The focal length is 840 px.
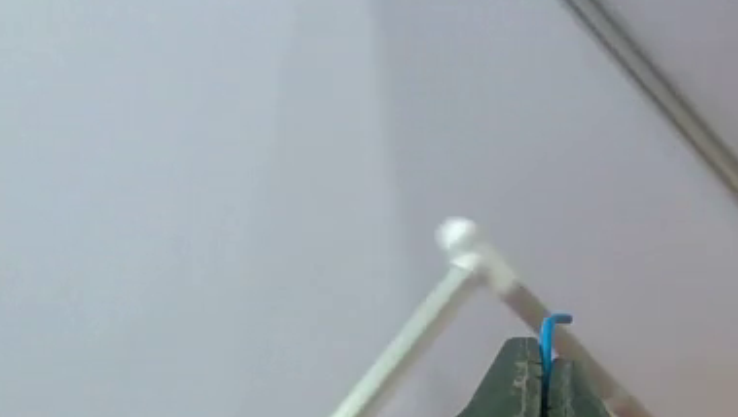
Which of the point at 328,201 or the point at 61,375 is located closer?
the point at 61,375

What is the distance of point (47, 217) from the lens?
703mm

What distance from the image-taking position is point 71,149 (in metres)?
0.723

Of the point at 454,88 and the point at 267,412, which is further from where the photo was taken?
the point at 454,88

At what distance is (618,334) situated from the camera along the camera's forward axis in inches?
34.95

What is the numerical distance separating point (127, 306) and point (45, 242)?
75 millimetres

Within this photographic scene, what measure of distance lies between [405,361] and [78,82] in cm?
36.6

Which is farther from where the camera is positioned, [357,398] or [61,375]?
[61,375]

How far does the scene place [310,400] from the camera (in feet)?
2.438

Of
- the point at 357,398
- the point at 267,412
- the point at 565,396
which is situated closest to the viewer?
the point at 565,396

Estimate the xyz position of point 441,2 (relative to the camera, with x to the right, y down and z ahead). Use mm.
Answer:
(79, -215, 901)

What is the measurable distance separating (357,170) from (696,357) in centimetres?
45.2

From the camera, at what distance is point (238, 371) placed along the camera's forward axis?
0.727 m

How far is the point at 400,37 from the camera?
871 millimetres

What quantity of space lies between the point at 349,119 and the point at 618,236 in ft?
1.083

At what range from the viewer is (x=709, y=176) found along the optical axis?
1.000 meters

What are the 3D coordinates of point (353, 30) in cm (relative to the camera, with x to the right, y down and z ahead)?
(-1.0, -17.2, 85.1)

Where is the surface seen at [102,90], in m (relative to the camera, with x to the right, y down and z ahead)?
(-0.208, -0.093, 0.745)

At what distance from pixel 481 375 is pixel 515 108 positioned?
0.956ft

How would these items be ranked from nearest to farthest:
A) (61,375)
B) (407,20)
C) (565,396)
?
1. (565,396)
2. (61,375)
3. (407,20)

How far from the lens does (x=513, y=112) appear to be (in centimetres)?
90.3

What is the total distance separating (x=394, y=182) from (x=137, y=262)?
0.242 m

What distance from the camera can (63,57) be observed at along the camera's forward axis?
0.738 metres
